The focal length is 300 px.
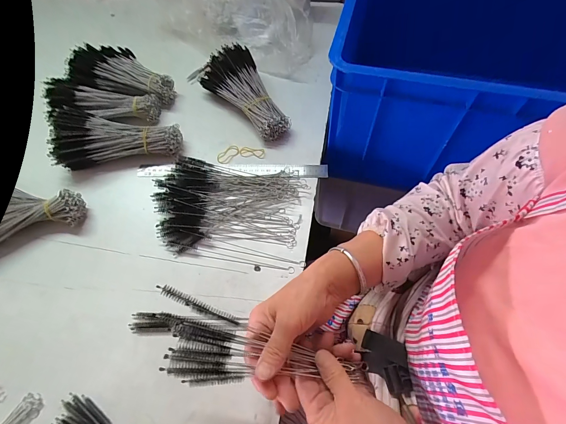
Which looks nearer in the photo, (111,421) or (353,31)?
(111,421)

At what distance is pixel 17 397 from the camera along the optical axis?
14.63 inches

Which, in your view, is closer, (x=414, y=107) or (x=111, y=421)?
(x=111, y=421)

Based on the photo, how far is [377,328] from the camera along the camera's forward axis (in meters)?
0.40

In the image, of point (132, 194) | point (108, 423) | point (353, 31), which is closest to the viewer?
point (108, 423)

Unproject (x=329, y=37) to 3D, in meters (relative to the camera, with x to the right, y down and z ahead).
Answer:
(0.111, -0.413, 0.718)

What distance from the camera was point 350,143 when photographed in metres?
0.52

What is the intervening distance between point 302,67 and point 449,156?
0.37 metres

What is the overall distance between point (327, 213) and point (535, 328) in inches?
24.09

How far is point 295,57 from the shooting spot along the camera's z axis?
0.67m

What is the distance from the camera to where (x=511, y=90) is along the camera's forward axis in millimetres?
366

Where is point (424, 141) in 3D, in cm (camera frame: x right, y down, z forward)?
(22.1, -11.0, 47.3)

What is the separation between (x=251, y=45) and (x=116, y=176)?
15.10 inches

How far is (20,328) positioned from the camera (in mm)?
413

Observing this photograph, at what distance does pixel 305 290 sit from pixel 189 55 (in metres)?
0.65

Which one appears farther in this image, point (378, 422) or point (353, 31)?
point (353, 31)

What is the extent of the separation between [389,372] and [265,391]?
16.5 centimetres

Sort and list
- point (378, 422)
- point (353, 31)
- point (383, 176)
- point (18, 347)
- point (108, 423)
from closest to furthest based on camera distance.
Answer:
point (378, 422)
point (108, 423)
point (18, 347)
point (383, 176)
point (353, 31)

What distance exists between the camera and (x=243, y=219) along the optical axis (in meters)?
0.47

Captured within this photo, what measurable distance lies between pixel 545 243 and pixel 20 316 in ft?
1.95

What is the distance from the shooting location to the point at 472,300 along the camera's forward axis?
0.24m

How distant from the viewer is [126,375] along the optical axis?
14.81 inches

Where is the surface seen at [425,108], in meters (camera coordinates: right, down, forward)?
(0.197, -0.143, 0.419)
